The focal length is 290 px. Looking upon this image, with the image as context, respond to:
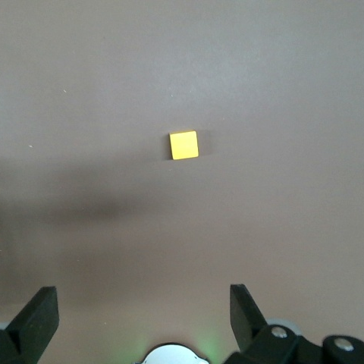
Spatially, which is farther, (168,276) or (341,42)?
(168,276)

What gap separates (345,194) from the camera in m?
0.660

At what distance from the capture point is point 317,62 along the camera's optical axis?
23.29 inches

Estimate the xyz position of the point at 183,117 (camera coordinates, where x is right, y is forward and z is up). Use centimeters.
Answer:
(0.3, 60.2, 13.3)

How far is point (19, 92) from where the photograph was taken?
1.872 feet

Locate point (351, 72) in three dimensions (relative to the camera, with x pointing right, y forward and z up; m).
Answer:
(0.335, 0.601, 0.216)

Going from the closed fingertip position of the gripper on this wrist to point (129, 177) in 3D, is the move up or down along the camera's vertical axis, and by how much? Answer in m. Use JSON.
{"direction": "up", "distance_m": 0.069}

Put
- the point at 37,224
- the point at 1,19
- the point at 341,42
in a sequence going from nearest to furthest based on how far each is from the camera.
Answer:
the point at 1,19 < the point at 341,42 < the point at 37,224

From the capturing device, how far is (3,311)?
2.245 feet

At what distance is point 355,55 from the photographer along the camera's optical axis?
23.35 inches

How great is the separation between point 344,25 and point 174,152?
15.97 inches

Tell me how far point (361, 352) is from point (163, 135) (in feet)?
1.781

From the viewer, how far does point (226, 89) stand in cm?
59.4

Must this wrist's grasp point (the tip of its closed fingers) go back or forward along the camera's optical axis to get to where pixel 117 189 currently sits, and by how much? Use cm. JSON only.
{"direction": "forward", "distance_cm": 46.8}

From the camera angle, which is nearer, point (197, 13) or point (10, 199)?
point (197, 13)

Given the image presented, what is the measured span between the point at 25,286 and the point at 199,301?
0.418 m

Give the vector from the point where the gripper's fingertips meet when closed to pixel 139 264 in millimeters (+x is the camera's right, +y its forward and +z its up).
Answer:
(-77, 512, -132)

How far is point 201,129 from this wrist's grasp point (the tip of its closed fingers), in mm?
482

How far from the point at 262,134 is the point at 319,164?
0.142m

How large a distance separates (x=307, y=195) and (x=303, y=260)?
15.8 cm

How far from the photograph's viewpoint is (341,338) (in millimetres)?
102

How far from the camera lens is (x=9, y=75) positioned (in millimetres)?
562

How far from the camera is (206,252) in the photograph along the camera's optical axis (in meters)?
0.676

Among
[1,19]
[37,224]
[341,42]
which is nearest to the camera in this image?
[1,19]

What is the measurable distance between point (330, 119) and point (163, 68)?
359mm

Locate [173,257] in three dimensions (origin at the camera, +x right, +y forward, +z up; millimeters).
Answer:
(-21, 675, -173)

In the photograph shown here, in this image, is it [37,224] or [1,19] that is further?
[37,224]
